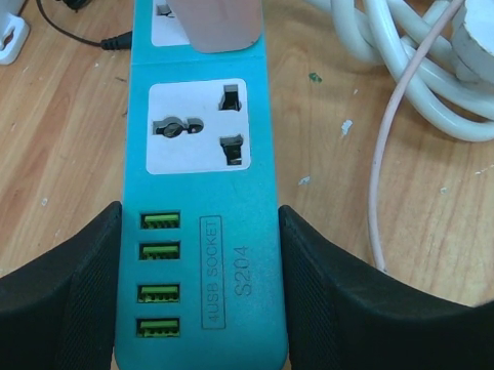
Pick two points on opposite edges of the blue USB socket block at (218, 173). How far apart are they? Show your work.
True span ≈ 4.7 cm
Edges: (125, 173), (274, 173)
Apparent span = 274 - 125 = 149 px
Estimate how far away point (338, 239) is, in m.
0.15
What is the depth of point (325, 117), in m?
0.17
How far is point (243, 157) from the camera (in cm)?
14.0
